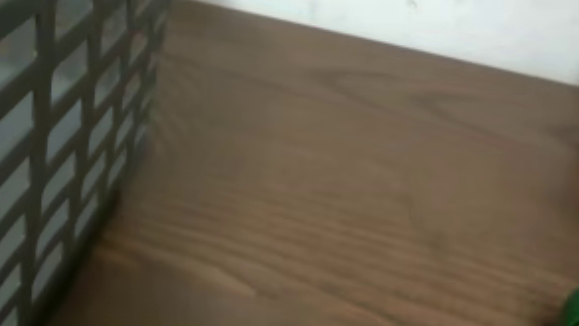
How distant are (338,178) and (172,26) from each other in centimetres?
23.8

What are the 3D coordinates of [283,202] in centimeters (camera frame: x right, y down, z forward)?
(-0.4, 2.4, 39.1)

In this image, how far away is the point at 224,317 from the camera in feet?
1.02

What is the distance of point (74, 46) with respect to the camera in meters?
0.21

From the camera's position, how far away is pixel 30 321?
0.27m

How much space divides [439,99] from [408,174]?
4.83 inches

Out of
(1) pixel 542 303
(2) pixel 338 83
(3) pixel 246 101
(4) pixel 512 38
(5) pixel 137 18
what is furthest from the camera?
(4) pixel 512 38

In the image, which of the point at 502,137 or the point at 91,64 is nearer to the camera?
the point at 91,64

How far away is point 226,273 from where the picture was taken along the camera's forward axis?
33.4 centimetres

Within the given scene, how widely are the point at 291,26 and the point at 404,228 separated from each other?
284 millimetres

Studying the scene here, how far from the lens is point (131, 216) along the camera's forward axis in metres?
0.36

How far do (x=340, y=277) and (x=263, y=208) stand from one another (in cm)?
6.5

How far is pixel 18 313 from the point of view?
0.25 meters

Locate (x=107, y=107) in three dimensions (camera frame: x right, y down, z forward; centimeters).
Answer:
(-7.8, -2.4, 27.3)

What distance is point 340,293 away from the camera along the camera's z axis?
0.34m

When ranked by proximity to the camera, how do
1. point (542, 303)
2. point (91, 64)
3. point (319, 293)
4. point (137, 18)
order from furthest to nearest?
1. point (542, 303)
2. point (319, 293)
3. point (137, 18)
4. point (91, 64)

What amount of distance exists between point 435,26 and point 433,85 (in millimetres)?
78

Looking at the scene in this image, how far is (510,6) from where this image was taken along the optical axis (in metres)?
0.58

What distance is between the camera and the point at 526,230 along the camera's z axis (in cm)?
40.9

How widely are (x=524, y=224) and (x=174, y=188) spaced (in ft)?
0.73

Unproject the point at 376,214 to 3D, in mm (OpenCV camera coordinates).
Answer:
(53, 31, 396)

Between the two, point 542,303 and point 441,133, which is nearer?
point 542,303

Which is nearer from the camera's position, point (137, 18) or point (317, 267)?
point (137, 18)
